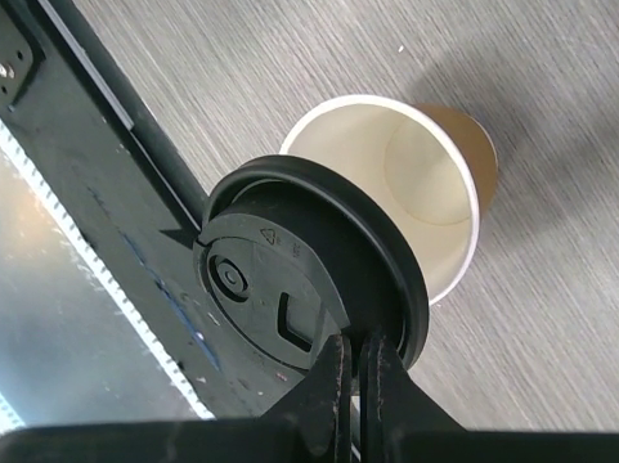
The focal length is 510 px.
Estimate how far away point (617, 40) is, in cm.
21.5
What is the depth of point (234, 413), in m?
0.44
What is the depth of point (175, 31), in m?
0.31
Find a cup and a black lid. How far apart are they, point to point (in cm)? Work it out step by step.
Cup: at (425, 160), depth ≈ 27.4 cm
Black lid: at (301, 261), depth ≈ 14.0 cm
Difference across the image ≈ 7.8 cm
Depth difference = 27.4 − 14.0 = 13.4 cm
Straight-line distance = √(difference across the image² + depth difference²) = √(7.8² + 13.4²) = 15.5 cm
